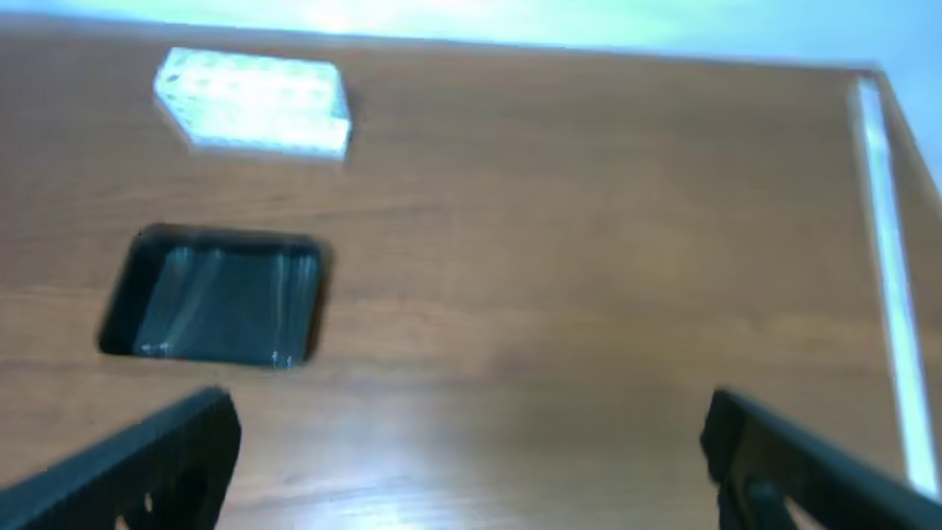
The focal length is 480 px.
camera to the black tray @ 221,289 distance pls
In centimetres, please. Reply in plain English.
Relative to the camera, the black tray @ 221,289 sits at a depth of 48.5 cm.

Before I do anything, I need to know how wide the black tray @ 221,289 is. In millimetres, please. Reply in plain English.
The span of the black tray @ 221,289 from edge to edge is 185 mm.

